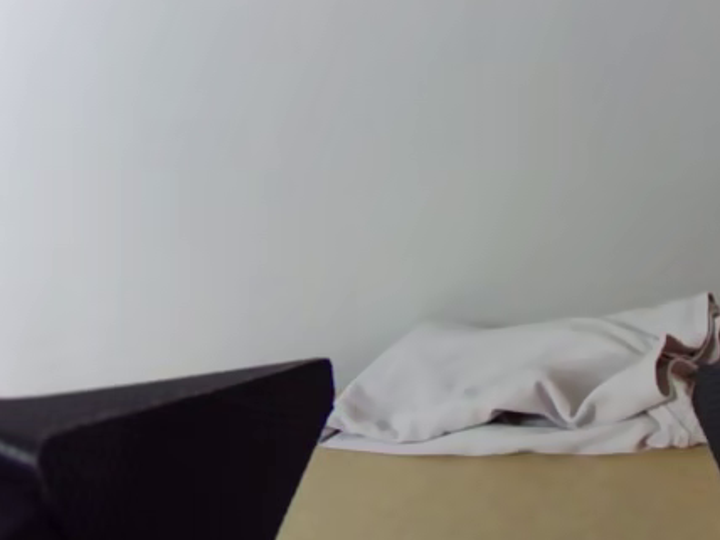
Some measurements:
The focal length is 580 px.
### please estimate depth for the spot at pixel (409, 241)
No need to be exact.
The camera sees the spot at pixel (409, 241) at a depth of 0.59 m.

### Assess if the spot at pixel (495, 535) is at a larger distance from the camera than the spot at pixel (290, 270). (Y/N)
N.

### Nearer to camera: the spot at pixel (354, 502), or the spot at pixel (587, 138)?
Of the spot at pixel (354, 502) and the spot at pixel (587, 138), the one in front from the camera's view is the spot at pixel (354, 502).

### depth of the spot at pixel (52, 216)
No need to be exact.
Measured from the camera, the spot at pixel (52, 216) is 0.60 m away.

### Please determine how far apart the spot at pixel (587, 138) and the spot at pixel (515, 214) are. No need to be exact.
In the real scene, the spot at pixel (587, 138) and the spot at pixel (515, 214) are separated by 0.11 m, point to point.

